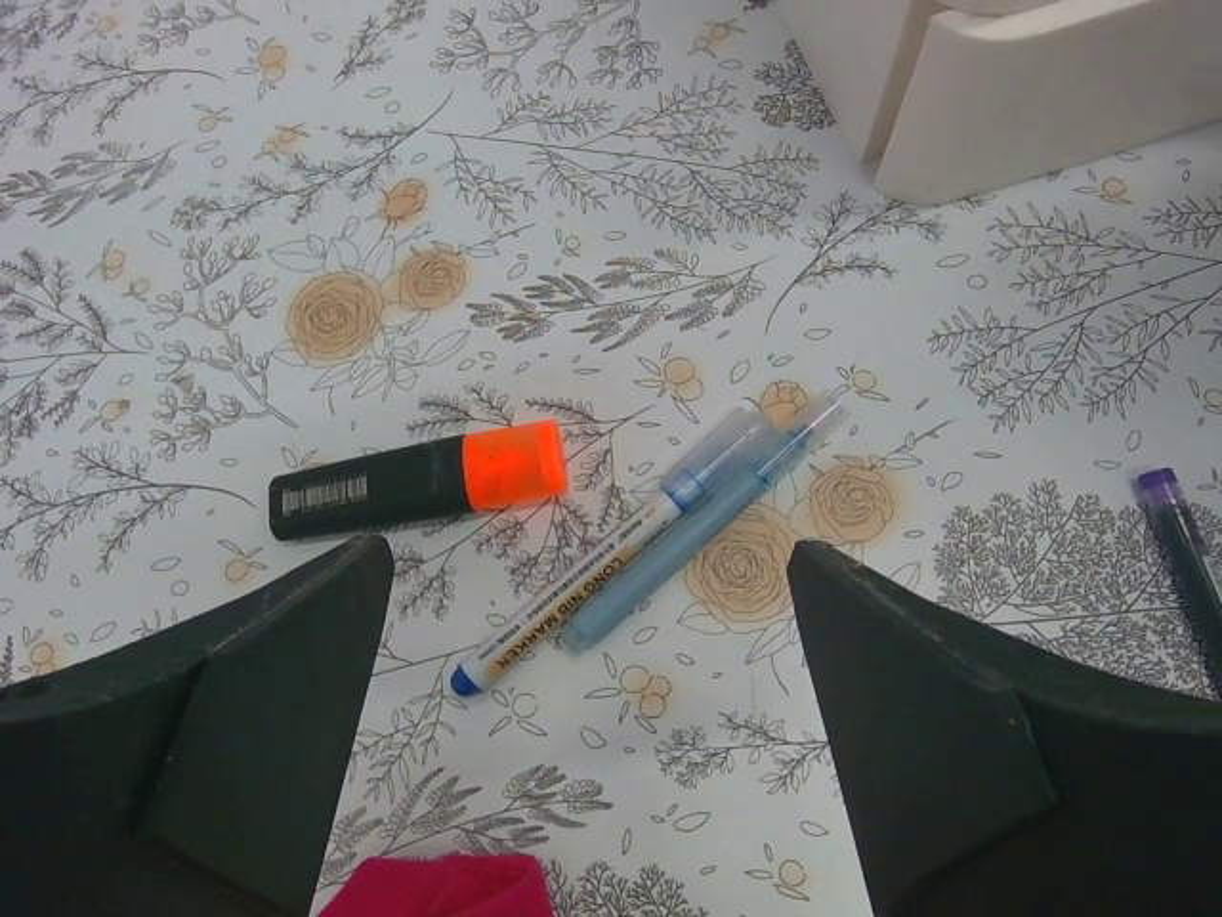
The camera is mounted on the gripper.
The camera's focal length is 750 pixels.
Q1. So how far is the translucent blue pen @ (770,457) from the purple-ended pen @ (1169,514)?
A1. Approximately 4.8 inches

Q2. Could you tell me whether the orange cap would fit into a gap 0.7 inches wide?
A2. No

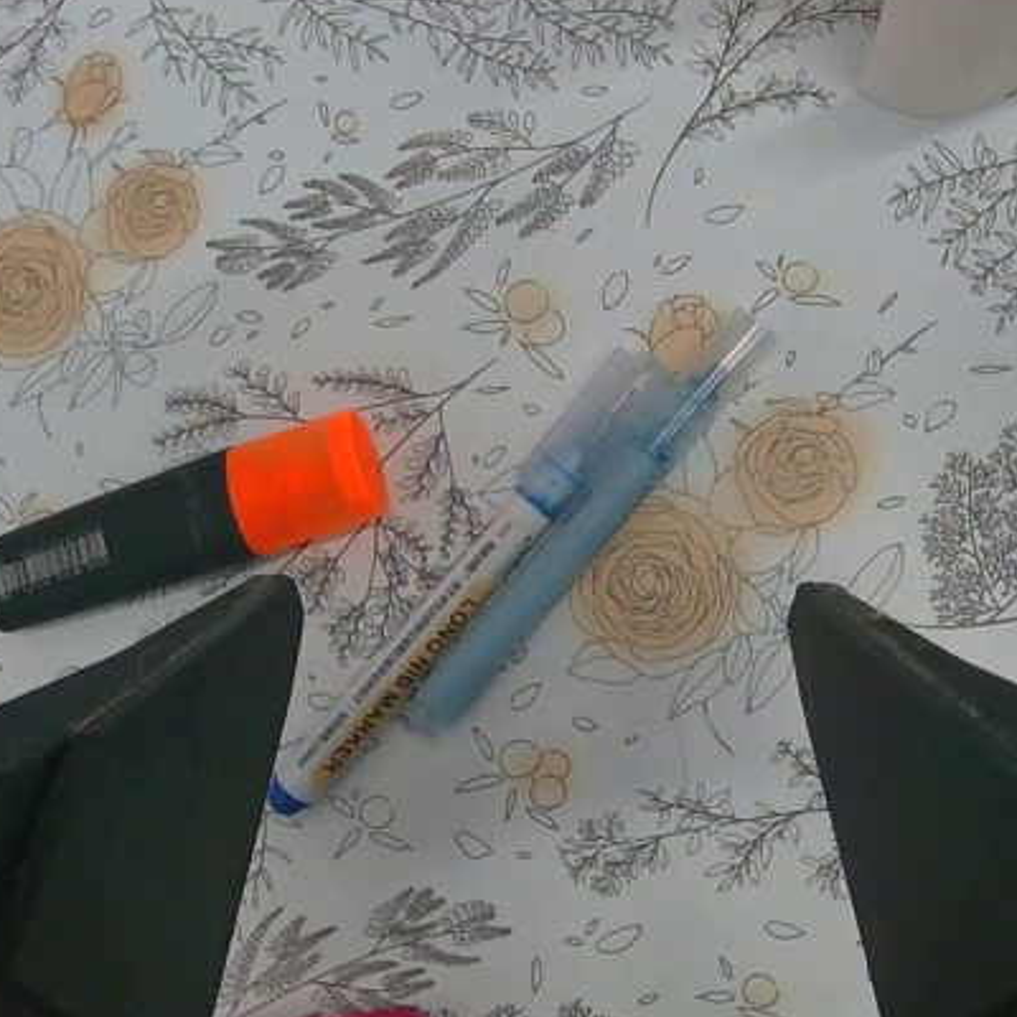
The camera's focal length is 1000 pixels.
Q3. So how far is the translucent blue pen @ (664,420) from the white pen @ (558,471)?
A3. Approximately 1.0 inches

